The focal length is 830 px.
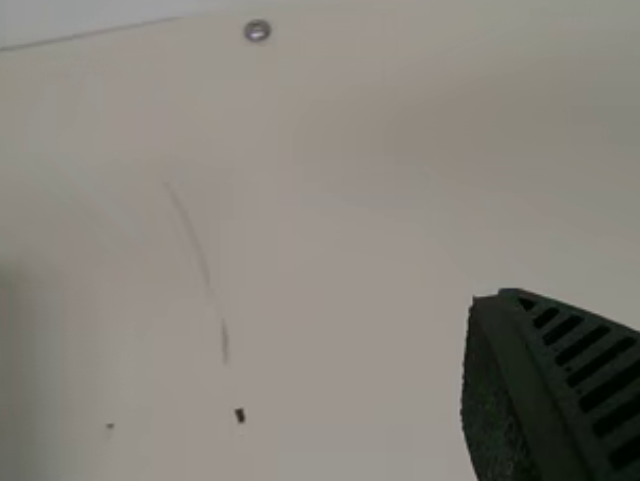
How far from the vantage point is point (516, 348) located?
106 millimetres

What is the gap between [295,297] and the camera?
0.386 meters

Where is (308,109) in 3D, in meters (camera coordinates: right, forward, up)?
(-0.006, 0.427, 0.068)

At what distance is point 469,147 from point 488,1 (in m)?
0.092

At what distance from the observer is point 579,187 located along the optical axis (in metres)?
0.407

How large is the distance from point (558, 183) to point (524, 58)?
74 millimetres

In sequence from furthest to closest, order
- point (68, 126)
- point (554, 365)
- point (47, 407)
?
point (68, 126) > point (47, 407) > point (554, 365)

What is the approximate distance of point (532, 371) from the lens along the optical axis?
101 mm

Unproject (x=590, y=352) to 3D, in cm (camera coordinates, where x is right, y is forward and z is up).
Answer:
(3.3, 10.2, -1.4)

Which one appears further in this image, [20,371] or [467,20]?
[467,20]

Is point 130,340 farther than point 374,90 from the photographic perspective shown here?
No

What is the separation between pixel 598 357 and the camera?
10.1 centimetres

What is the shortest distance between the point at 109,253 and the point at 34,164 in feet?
0.216

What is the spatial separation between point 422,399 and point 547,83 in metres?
0.178

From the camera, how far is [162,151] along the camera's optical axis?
418 mm

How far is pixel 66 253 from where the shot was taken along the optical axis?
39.7 cm

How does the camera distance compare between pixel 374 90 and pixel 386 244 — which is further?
pixel 374 90

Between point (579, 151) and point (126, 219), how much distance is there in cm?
22.6

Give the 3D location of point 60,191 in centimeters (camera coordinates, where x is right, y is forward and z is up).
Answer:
(-13.1, 41.0, 2.4)

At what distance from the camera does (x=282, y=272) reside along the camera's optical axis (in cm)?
39.1

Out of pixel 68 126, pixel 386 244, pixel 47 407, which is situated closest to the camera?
pixel 47 407

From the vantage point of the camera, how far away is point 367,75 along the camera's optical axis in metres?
0.434

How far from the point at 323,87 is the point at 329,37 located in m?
0.032
